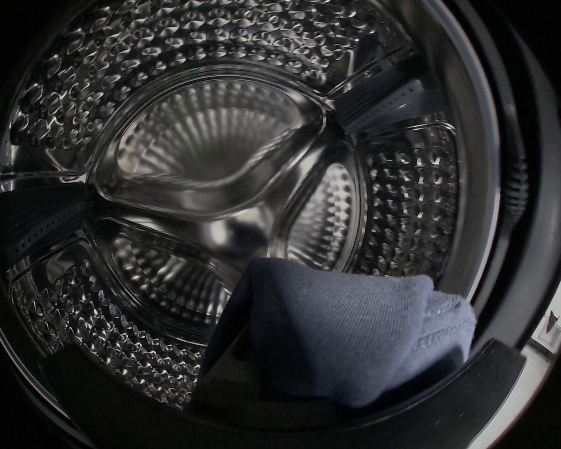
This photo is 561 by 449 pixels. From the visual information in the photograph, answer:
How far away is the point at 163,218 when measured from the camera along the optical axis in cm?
17.3

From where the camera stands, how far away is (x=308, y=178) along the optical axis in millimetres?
233

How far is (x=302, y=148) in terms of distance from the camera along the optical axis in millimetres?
223

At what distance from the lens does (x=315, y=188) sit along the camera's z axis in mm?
239

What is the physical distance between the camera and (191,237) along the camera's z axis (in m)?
0.18

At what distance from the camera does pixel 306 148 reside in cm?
22.5

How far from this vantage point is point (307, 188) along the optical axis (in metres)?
0.23

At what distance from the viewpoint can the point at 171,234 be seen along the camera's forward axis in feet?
0.58

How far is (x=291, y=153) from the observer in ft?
0.70
